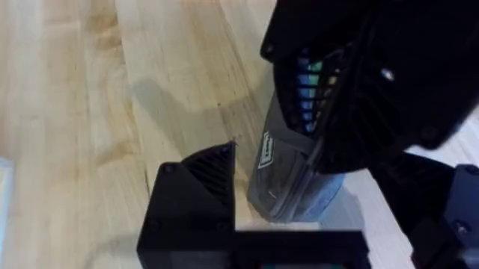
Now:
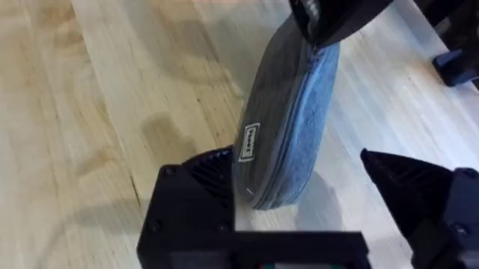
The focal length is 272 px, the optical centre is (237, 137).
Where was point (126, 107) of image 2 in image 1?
[150, 105]
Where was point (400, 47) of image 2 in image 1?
hidden
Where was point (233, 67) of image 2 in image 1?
[256, 76]
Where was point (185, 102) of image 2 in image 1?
[205, 105]
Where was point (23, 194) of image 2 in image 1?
[47, 176]
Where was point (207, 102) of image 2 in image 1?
[227, 107]
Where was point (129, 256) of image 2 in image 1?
[132, 248]
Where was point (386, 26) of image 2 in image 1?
hidden
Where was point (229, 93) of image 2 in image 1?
[250, 99]
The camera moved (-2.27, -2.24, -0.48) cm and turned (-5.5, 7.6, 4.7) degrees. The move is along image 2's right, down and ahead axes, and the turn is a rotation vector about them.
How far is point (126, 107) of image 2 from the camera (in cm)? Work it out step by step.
Same point in image 1: (150, 105)
Lens distortion: small
Without the rotation = (150, 105) rotated by (5.5, -7.6, -4.7) degrees = (103, 85)
Shift in x = 103 - 126 = -23 px
Pixels from centre = 103 - 237 = -134 px
Depth = (focal length * move right - pixels from centre * move ahead) / shift = (272 * (-2.27) - (-134) * (-0.48)) / (-23) = (-617.44 - 64.32) / (-23) = -681.76 / (-23) = 29.6 cm
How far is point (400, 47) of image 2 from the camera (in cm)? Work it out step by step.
Same point in image 1: hidden, so can't triangulate
Depth: about 37.2 cm
